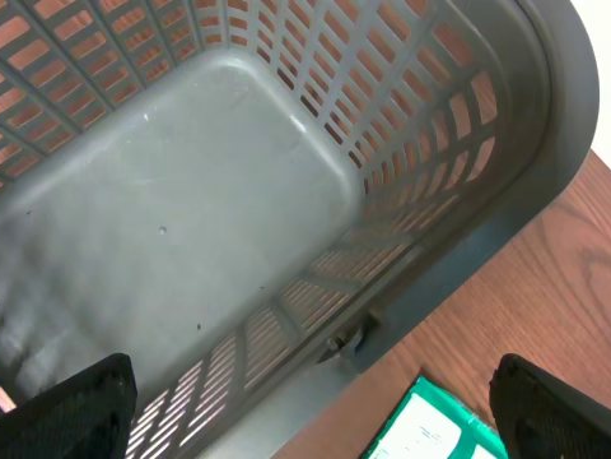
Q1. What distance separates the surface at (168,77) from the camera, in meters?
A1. 0.413 m, roughly.

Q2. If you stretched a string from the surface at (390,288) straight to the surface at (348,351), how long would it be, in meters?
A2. Somewhere around 0.030 m.

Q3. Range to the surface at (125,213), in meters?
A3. Maybe 0.404 m.

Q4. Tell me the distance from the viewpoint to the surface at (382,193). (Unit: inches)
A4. It's roughly 15.8 in from the lens.

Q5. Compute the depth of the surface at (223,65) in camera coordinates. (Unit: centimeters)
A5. Its depth is about 43.1 cm.

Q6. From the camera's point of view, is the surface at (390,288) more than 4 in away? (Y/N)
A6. Y.

